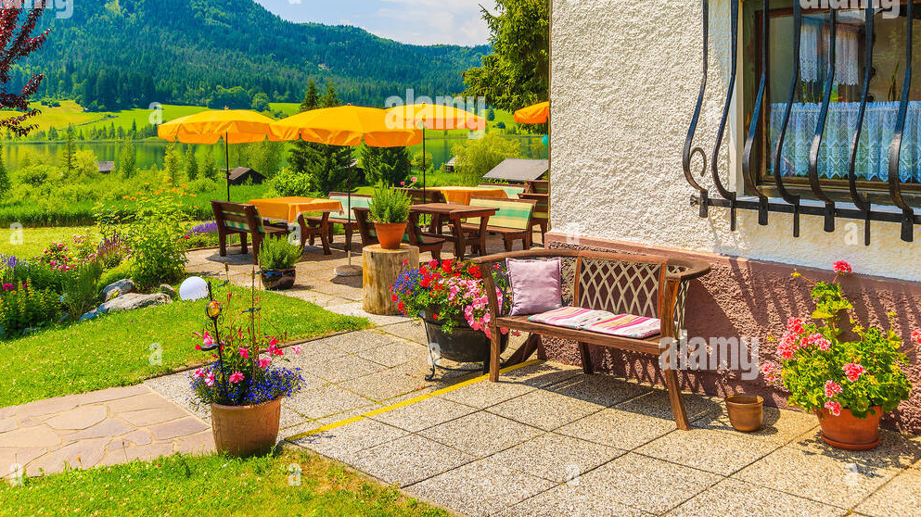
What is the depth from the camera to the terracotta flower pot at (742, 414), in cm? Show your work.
Opposite edges: (743, 392), (743, 432)
Actual size across the view ≈ 23.0 cm
Size in pixels = 432 - 392 = 40 px
Focal length ≈ 720 px
Distance = focal length × actual size / size in pixels = 720 × 23.0 / 40 = 414.0 cm
